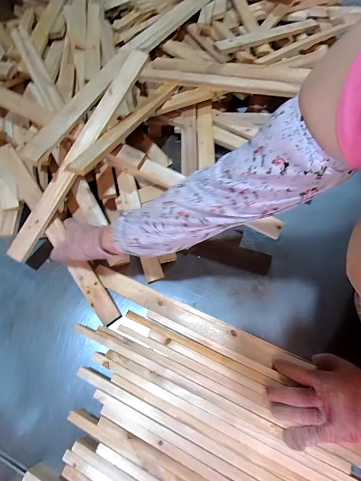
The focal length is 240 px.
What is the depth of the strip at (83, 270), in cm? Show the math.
Endpoints: (50, 225), (113, 322)
Actual span: about 24.5 cm
Span in pixels = sqrt((113 - 50)^2 + (322 - 225)^2) = 116 px
Depth = focal length * actual span / span in pixels = 240 * 24.5 / 116 = 50.7 cm
